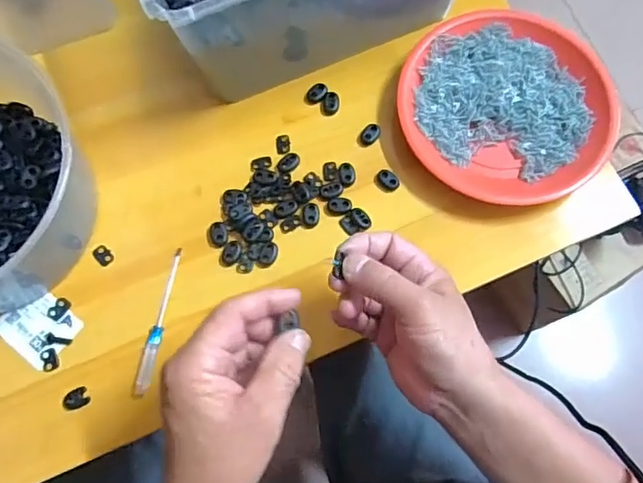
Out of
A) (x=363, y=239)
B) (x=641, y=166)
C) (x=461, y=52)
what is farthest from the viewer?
(x=641, y=166)

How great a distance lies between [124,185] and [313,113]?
0.185m

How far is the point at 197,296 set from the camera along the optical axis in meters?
0.442

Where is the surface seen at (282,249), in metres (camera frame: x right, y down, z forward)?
(-0.034, 0.007, 0.452)

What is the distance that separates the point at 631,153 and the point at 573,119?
15.11 inches

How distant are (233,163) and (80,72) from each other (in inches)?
7.26

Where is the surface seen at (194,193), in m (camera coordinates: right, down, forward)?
(-0.114, -0.043, 0.472)

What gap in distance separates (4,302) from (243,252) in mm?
201

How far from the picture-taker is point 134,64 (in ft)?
1.727

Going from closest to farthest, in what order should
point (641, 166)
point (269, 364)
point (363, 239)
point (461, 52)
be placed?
1. point (269, 364)
2. point (363, 239)
3. point (461, 52)
4. point (641, 166)

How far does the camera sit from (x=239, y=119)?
0.493 metres

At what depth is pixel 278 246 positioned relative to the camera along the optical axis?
45.2 cm

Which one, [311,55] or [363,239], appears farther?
[311,55]

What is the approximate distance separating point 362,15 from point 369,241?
25.0 centimetres

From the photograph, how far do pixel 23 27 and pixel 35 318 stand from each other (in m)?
0.303

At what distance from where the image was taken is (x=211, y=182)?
18.64 inches

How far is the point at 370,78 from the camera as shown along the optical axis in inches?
19.79

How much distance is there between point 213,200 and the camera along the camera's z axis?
47.0 cm

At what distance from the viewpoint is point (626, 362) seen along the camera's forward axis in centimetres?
103.6

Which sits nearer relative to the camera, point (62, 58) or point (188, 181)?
point (188, 181)

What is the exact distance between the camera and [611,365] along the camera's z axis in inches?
41.61

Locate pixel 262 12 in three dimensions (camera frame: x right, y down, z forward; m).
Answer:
(-0.052, -0.202, 0.463)

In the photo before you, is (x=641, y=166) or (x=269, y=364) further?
(x=641, y=166)
